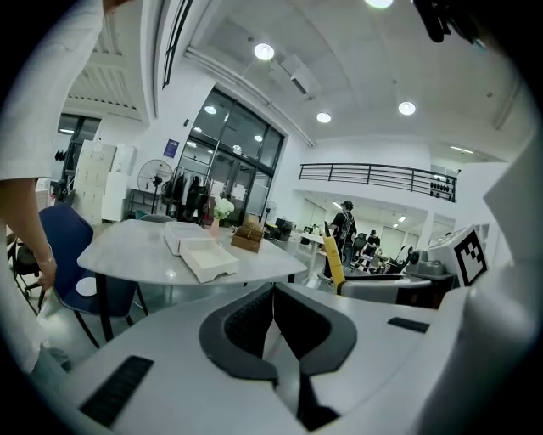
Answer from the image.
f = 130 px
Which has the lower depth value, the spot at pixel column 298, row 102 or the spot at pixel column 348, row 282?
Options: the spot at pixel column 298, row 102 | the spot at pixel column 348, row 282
the spot at pixel column 348, row 282
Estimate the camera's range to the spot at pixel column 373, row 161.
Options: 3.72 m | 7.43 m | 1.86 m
3.72 m
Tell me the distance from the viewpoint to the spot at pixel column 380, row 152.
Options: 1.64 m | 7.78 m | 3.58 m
3.58 m
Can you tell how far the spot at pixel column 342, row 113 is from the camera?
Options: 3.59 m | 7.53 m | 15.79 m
3.59 m
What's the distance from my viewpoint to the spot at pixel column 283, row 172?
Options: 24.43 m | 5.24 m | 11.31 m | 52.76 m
5.24 m
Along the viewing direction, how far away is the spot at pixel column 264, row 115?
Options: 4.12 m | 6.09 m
4.12 m
